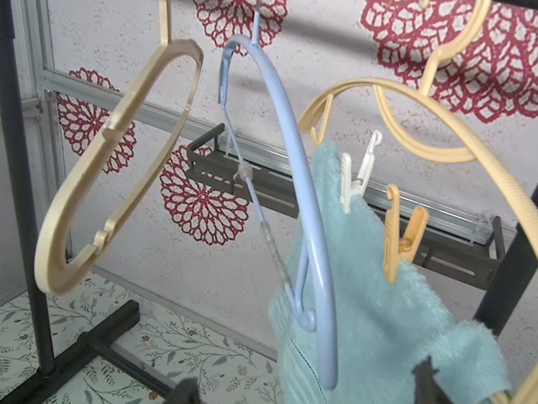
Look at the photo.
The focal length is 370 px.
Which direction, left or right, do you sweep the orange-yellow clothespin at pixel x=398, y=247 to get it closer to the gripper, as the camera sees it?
left
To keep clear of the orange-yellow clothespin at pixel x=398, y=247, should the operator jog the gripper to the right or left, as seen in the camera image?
left
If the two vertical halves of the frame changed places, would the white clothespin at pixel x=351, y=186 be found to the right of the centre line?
no
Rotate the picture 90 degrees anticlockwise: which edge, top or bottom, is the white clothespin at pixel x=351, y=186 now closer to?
top
